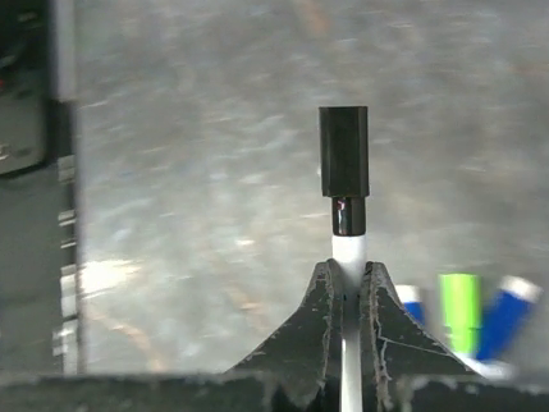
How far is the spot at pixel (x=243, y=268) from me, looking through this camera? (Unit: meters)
0.301 meters
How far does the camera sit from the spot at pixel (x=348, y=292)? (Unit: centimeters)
12.4 centimeters
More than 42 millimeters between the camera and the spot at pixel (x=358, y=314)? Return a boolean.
True
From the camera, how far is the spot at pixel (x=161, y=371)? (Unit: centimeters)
31.1 centimeters
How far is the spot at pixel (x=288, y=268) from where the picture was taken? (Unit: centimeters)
29.0 centimeters
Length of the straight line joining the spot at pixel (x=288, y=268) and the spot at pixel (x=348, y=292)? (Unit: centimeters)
16.6 centimeters
